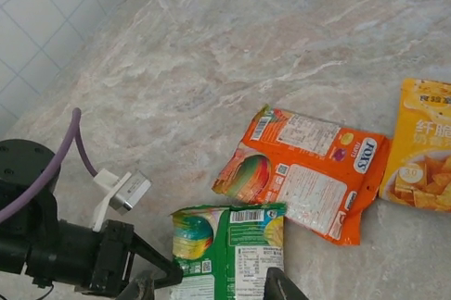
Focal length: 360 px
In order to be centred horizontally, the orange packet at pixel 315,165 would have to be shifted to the left.
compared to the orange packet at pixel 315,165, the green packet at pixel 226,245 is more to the left in this shot.
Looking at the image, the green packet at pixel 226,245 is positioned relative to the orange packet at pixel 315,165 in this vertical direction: down.
